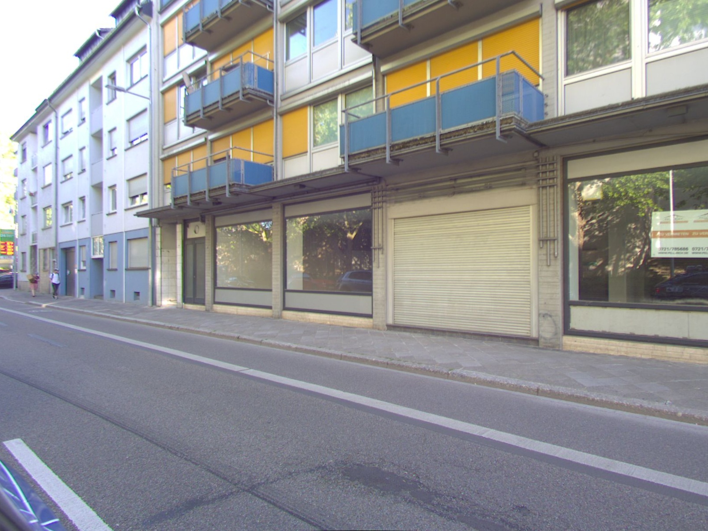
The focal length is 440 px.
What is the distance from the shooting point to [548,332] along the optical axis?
7.88 m

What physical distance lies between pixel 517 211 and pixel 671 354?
3.37 m

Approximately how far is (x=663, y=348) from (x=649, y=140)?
3.18 meters

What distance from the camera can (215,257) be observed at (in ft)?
51.9

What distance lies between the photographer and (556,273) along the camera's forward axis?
7738 mm

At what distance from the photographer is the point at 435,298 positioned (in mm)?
9567

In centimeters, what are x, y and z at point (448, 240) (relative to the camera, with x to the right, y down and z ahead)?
(203, -53, 935)

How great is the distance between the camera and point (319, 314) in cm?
1206

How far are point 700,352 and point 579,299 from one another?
204cm

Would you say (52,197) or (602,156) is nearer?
(602,156)

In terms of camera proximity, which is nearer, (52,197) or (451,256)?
(451,256)

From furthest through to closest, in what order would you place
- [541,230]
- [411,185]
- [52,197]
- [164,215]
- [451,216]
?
[52,197]
[164,215]
[411,185]
[451,216]
[541,230]

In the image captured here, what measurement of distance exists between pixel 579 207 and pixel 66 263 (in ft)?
103

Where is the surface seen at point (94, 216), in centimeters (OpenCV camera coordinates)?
(-1454, -266, 2511)

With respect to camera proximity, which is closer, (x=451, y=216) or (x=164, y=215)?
(x=451, y=216)

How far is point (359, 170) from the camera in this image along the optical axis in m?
9.60

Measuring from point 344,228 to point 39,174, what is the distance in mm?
26084

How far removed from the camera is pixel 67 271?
29216 millimetres

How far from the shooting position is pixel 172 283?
62.3 ft

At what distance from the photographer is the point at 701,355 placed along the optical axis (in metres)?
6.42

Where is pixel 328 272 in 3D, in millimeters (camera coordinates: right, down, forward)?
(-1127, 296, 20081)

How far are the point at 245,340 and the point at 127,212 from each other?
1419cm

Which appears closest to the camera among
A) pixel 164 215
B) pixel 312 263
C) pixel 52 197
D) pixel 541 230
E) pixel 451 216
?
pixel 541 230
